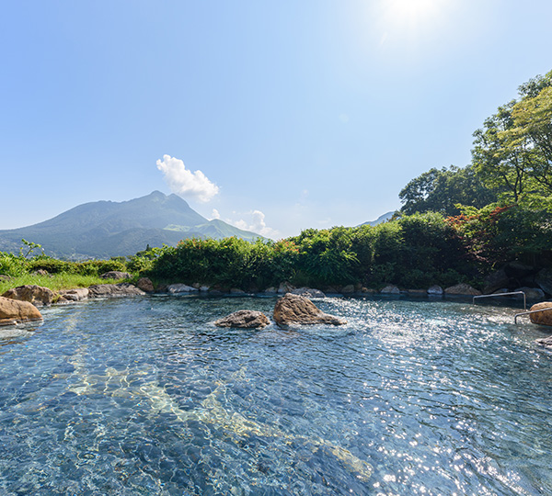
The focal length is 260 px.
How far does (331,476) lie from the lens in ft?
11.3

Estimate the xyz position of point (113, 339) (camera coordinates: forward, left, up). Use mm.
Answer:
(9469, 5867, -3308)

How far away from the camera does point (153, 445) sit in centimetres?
402

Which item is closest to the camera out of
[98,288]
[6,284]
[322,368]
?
[322,368]

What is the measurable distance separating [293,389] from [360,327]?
6944 millimetres

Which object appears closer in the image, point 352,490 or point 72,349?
point 352,490

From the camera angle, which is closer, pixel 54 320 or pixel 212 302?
pixel 54 320

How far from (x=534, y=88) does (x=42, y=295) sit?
49645 mm

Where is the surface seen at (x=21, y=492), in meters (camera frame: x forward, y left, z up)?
(3.14, 3.05, -2.94)

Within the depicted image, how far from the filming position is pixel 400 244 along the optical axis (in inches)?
1075

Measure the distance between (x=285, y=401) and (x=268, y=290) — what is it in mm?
19976

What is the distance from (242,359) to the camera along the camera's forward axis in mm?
7691

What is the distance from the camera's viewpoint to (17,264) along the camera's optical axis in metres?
21.6

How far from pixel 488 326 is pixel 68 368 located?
622 inches

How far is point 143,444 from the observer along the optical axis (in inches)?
158

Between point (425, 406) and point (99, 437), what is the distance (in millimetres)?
5863

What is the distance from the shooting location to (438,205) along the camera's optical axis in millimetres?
55781

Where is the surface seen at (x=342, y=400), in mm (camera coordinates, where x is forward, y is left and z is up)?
(5449, -1387, -3166)

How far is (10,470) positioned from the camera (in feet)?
11.4

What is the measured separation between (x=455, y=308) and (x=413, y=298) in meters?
4.66

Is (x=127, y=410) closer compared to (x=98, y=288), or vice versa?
(x=127, y=410)

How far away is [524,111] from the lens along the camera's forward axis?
20078mm

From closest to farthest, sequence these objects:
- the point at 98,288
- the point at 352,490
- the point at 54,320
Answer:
the point at 352,490 → the point at 54,320 → the point at 98,288
